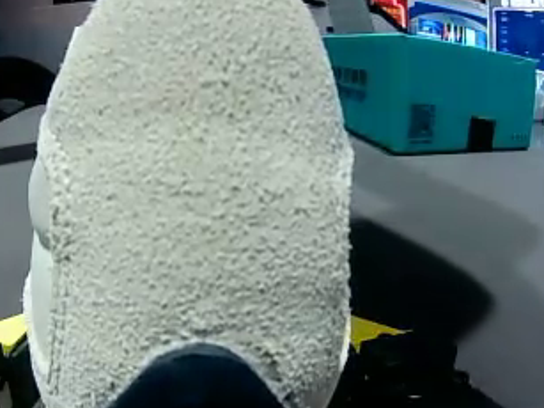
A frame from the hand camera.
how far away is the point at (69, 352) from the camera in this shot
Report lengths in cm. -> about 5.9 cm
Of the two, the point at (181, 204) and the point at (6, 247), which is closest to the camera? -> the point at (181, 204)
Depth-wise, which is further back, the point at (66, 405) or the point at (474, 197)? -> the point at (474, 197)
Camera-to-point at (121, 102) range, in cm? -> about 6.4 cm
How far away does the point at (179, 227) sit from the point where this was shot, in cm? -> about 6.5 cm
